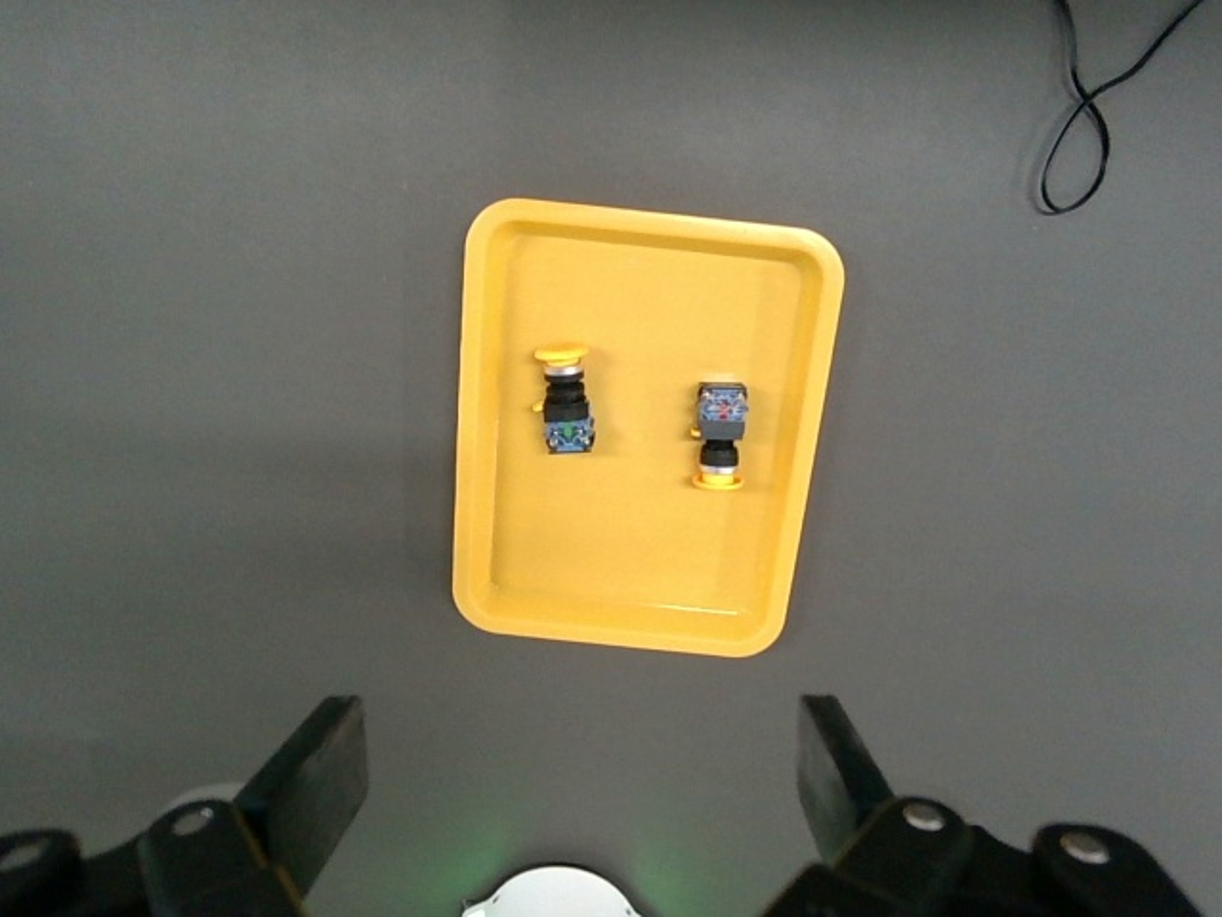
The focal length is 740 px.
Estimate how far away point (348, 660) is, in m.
0.641
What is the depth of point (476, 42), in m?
0.505
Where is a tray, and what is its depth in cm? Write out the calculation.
Pixel: (499, 535)
Edges: (611, 644), (660, 215)
Size in pixels = sqrt((660 - 611)^2 + (644 - 215)^2) = 432 px
Real size ≈ 33.5 cm
Distance = focal length * real size / size in pixels = 740 * 33.5 / 432 = 57.4 cm
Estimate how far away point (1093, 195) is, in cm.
51.8
